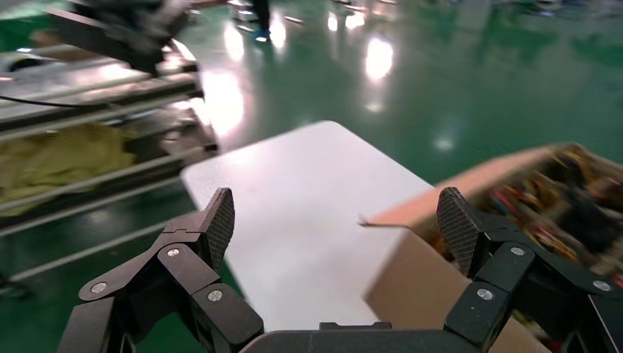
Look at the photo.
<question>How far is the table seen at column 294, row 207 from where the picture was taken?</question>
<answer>84.8 centimetres</answer>
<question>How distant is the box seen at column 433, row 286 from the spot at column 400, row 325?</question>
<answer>7.2 centimetres</answer>
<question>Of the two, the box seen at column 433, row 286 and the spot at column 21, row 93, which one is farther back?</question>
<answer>the spot at column 21, row 93</answer>
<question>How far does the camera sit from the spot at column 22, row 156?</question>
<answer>120.6 centimetres</answer>
